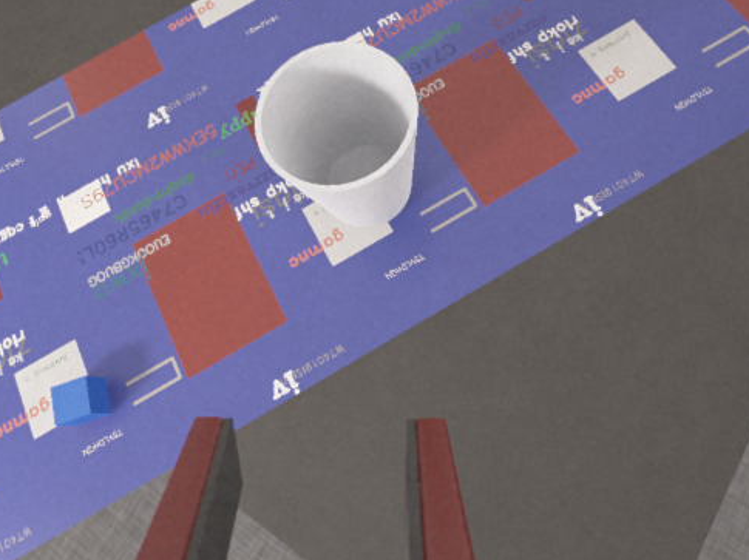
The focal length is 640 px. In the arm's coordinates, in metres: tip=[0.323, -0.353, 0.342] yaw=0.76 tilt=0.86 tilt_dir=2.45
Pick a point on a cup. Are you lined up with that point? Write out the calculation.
Cup: pixel (342, 130)
Spot straight below the gripper: (423, 428)
Gap right in the image ≈ -0.042 m
Gap up in the image ≈ 0.166 m
Image right, in the arm's axes = (cos(yaw), sin(yaw)) = (cos(0.76), sin(0.76)) = (0.725, 0.689)
Image up, in the arm's axes = (-sin(yaw), cos(yaw)) = (-0.689, 0.725)
Move = gap right × image right + gap up × image up = -0.042 × (0.725, 0.689) + 0.166 × (-0.689, 0.725) = (-0.145, 0.091) m
Target = tip + move = (0.323, -0.353) + (-0.145, 0.091) = (0.178, -0.262) m
Distance to move = √((-0.145)² + 0.091²) = 0.171 m
Lined up (within 0.02 m)? 0.171 ≥ 0.02, so no
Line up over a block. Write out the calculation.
Block: pixel (79, 400)
Spot straight below the gripper: (423, 428)
Gap right in the image ≈ -0.188 m
Gap up in the image ≈ 0.014 m
Image right, in the arm's axes = (cos(yaw), sin(yaw)) = (cos(0.76), sin(0.76)) = (0.725, 0.689)
Image up, in the arm's axes = (-sin(yaw), cos(yaw)) = (-0.689, 0.725)
Move = gap right × image right + gap up × image up = -0.188 × (0.725, 0.689) + 0.014 × (-0.689, 0.725) = (-0.146, -0.119) m
Target = tip + move = (0.323, -0.353) + (-0.146, -0.119) = (0.177, -0.472) m
Distance to move = √((-0.146)² + (-0.119)²) = 0.188 m
Lined up before the move (within 0.02 m)? 0.188 ≥ 0.02, so no
